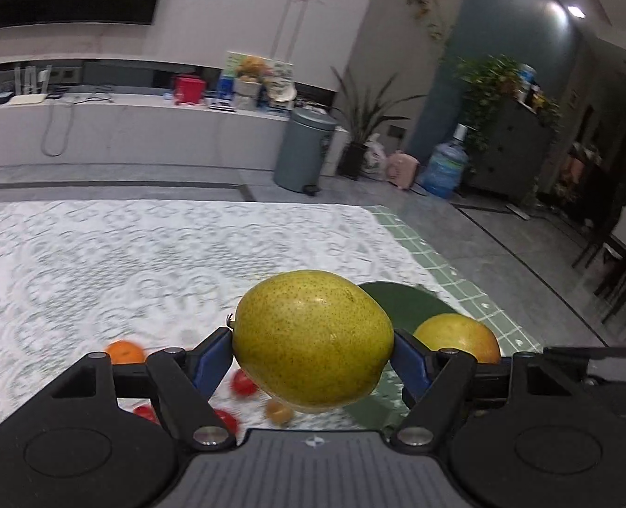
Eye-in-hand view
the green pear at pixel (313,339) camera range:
12 centimeters
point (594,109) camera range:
346 centimeters
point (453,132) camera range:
262 centimeters
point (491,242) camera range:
210 centimeters
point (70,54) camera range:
122 centimeters
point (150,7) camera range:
122 centimeters
